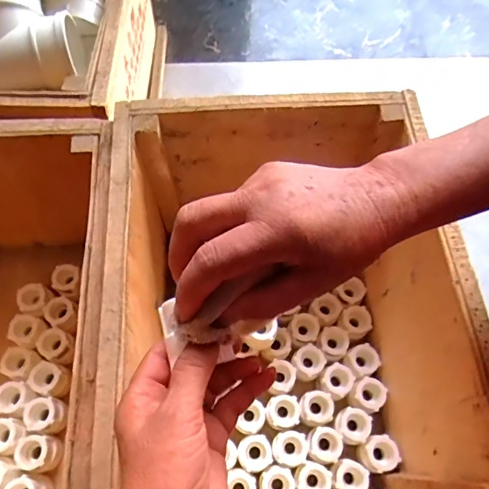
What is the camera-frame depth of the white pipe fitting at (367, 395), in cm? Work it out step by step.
Edge pixels: (352, 387), (385, 401)
Actual size across the view ≈ 4.4 cm
Size in pixels = √((385 − 352)² + (401 − 387)²) = 36 px
Focal length ≈ 440 px
Distance from the camera = focal length × actual size / size in pixels = 440 × 4.4 / 36 = 53.8 cm
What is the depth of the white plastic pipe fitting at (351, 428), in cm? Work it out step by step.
Edge pixels: (352, 407), (352, 445)
Actual size across the view ≈ 4.5 cm
Size in pixels = 445 − 407 = 38 px
Distance from the camera = focal length × actual size / size in pixels = 440 × 4.5 / 38 = 52.1 cm
